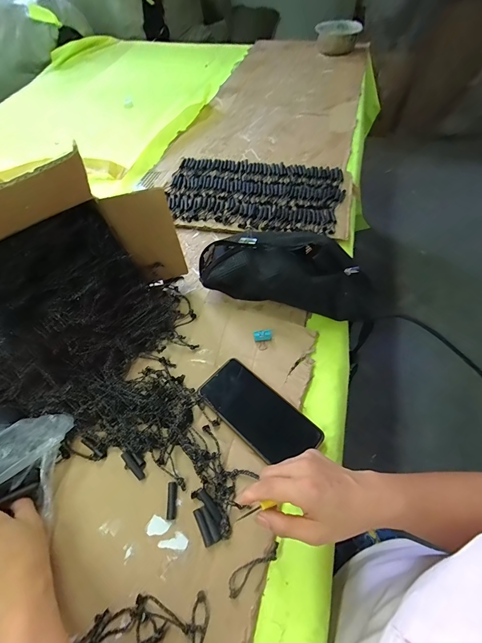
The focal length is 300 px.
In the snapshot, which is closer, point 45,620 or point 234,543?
point 45,620

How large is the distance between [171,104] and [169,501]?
1119mm

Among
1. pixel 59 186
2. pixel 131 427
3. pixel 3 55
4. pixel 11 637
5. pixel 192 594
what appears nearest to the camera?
pixel 11 637

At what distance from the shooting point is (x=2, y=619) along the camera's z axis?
241 millimetres

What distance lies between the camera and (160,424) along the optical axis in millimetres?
384

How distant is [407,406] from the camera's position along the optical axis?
1124 millimetres

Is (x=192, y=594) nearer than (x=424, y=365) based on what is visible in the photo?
Yes

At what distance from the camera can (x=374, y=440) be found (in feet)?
3.75

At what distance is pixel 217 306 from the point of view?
1.687 ft

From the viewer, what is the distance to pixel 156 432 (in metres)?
0.38

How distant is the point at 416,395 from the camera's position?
3.659 ft

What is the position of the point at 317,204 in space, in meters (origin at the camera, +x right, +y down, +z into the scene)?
(0.162, -0.248, 0.641)

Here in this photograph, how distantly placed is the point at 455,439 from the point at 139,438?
3.841 feet

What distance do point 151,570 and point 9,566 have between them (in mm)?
128

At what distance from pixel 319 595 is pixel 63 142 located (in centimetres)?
115.1

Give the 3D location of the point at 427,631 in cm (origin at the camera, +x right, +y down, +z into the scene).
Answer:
(12.2, 20.2, 19.8)

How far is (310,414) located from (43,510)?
332mm

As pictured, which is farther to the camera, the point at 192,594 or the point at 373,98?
the point at 373,98

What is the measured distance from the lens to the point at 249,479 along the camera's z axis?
354mm

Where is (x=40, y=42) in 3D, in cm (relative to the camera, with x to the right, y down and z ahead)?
(-82.7, -115.2, 125.2)

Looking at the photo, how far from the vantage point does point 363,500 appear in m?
0.28

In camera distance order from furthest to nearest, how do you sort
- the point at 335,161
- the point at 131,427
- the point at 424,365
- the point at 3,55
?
1. the point at 3,55
2. the point at 424,365
3. the point at 335,161
4. the point at 131,427

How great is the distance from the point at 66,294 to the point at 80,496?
0.809 ft
